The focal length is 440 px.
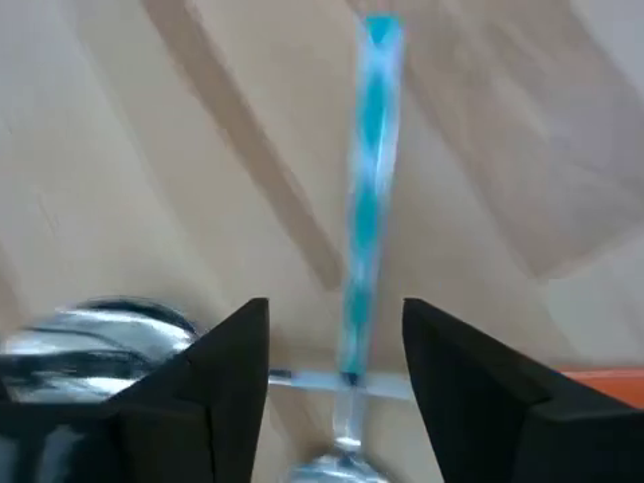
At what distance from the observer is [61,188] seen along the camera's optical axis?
0.536ft

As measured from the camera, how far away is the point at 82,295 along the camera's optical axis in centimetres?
16.0

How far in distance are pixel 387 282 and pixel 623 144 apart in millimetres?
70

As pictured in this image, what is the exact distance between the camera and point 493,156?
12.3 cm

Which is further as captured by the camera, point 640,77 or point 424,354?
point 640,77

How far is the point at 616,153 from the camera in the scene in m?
0.115

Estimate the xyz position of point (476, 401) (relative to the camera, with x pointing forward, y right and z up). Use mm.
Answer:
(72, 25, -26)

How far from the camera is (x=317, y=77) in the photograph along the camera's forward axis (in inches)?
5.39

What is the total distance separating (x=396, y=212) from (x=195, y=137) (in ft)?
0.241

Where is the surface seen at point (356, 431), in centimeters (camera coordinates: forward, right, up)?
(13.1, 1.0, -5.7)

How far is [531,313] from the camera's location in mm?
120

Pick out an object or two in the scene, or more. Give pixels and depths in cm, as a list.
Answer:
- blue-handled spoon (365, 188): 13.2 cm

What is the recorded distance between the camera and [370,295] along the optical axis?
0.131 metres

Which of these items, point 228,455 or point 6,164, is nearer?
point 228,455

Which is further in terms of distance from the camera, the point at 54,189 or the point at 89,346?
the point at 54,189

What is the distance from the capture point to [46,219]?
165 millimetres

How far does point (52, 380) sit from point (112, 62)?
114mm

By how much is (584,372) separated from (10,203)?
21.0cm
